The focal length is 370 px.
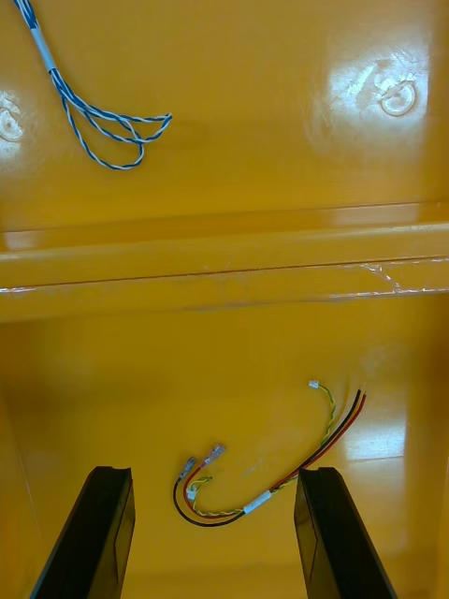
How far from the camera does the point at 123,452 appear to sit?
255 mm

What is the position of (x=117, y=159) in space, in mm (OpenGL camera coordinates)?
(-55, 77, -202)

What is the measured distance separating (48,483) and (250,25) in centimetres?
31.3

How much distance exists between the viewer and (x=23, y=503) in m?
0.260

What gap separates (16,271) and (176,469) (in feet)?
0.583

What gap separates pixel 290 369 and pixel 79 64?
0.211 m

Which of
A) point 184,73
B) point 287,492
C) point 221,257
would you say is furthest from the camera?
point 287,492

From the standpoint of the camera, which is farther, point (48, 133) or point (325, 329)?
point (325, 329)

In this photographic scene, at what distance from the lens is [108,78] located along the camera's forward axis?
19.1cm

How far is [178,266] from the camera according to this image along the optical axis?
0.155m

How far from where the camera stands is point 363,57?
0.626 feet

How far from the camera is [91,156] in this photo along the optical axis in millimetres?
202

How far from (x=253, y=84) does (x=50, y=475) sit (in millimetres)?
283

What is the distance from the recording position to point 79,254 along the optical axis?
0.501ft

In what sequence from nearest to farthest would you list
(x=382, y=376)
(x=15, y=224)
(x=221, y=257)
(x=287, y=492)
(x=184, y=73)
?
(x=221, y=257) < (x=184, y=73) < (x=15, y=224) < (x=382, y=376) < (x=287, y=492)

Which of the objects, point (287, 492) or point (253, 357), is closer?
point (253, 357)

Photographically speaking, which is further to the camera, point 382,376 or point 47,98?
point 382,376

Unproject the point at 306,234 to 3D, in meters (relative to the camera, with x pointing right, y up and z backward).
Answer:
(0.037, 0.027, -0.153)

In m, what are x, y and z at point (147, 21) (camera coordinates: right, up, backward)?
(-0.035, 0.140, -0.184)

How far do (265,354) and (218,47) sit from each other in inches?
6.87

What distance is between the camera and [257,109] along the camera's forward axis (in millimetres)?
197

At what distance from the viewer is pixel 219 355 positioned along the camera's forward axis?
23.6 cm

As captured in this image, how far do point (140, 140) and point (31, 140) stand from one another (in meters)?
0.060
